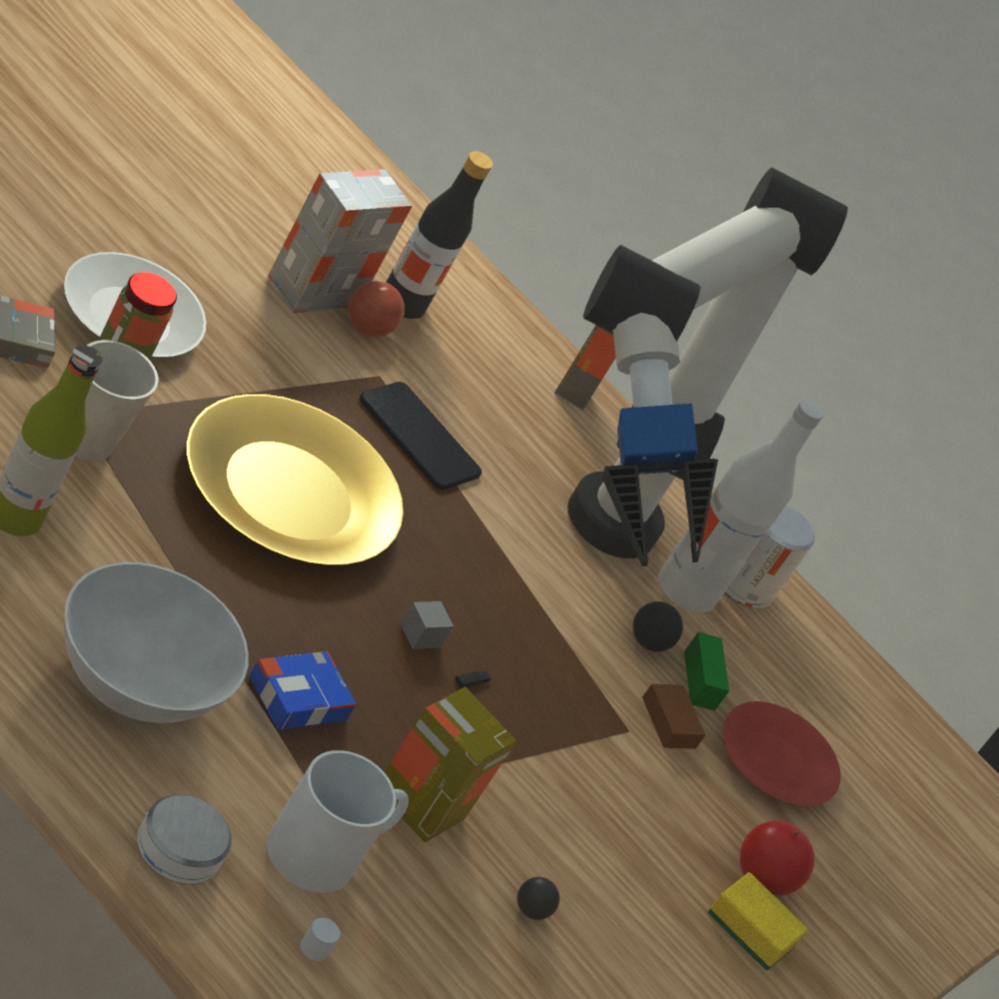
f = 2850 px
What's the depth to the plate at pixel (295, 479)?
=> ~3.15 m
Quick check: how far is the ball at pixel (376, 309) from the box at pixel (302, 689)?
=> ~0.62 m
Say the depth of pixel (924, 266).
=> ~5.69 m
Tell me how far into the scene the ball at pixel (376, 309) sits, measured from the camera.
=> ~3.35 m
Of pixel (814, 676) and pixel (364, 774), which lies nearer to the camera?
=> Pixel (364, 774)
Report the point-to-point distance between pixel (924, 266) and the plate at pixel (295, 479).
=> ~2.80 m
